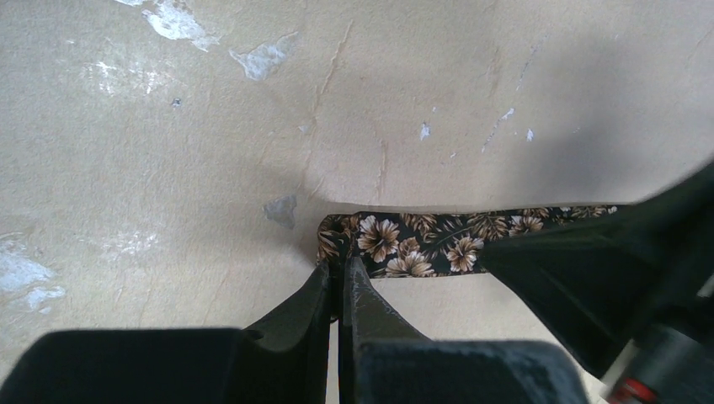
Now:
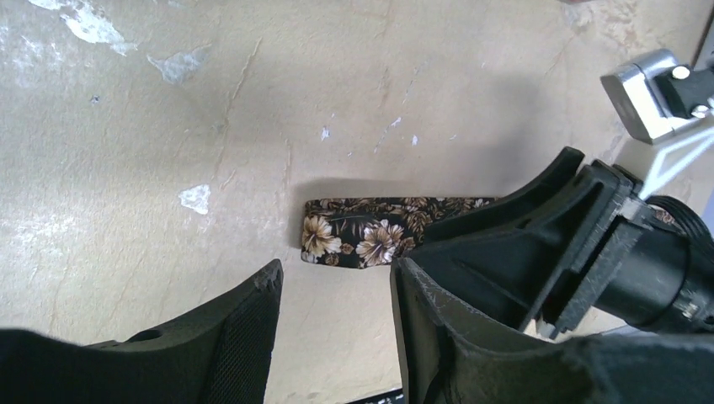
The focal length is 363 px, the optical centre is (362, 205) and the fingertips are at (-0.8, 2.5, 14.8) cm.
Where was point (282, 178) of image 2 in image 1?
[376, 185]
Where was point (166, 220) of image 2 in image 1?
[249, 236]
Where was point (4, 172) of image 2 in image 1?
[90, 187]
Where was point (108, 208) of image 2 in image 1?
[190, 223]
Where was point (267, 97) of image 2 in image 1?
[359, 90]
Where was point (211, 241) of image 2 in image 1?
[297, 259]
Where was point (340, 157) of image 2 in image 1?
[442, 159]
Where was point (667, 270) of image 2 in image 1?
out of view
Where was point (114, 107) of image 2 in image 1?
[195, 110]
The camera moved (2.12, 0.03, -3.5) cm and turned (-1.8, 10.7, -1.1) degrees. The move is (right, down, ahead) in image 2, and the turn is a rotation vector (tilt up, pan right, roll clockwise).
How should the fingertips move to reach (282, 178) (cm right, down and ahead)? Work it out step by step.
In image 1: (376, 185)
Lens distortion: small
With the camera's turn undone = (376, 185) rotated by (1.8, -10.7, 1.1) degrees = (308, 173)
Shift in x = 308 - 282 = 26 px
Pixels from centre = 308 - 362 = -54 px
Depth = (focal length · move right - pixels from centre · move ahead) / shift = (363 · 2.12 - (-54) · (-3.5)) / 26 = (769.56 - 189) / 26 = 580.56 / 26 = 22.3 cm
Right of the camera = (x - centre x) · depth / focal length = (282 - 362) · 22.3 / 363 = -4.9 cm
Down from the camera = (y - centre y) · depth / focal length = (178 - 205) · 22.3 / 363 = -1.7 cm
From the fingertips = (right, down, depth) - fingertips = (-4.9, -1.7, 22.3) - (-0.8, 2.5, 14.8) = (-4.1, -4.2, 7.5) cm
Is that point where the fingertips would close? no
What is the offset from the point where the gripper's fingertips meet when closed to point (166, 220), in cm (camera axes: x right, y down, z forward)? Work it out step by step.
In image 1: (249, 236)
Lens distortion: small
With the camera's turn undone = (249, 236) rotated by (1.8, -10.7, 1.1) degrees = (169, 224)
Shift in y = 224 - 220 = 4 px, too small to triangulate
Depth by eye ≈ 19.7 cm
Right of the camera = (x - centre x) · depth / focal length = (166 - 362) · 19.7 / 363 = -10.6 cm
Down from the camera = (y - centre y) · depth / focal length = (220 - 205) · 19.7 / 363 = 0.8 cm
From the fingertips = (right, down, depth) - fingertips = (-10.6, 0.8, 19.7) - (-0.8, 2.5, 14.8) = (-9.8, -1.7, 4.9) cm
Is that point where the fingertips would close? no
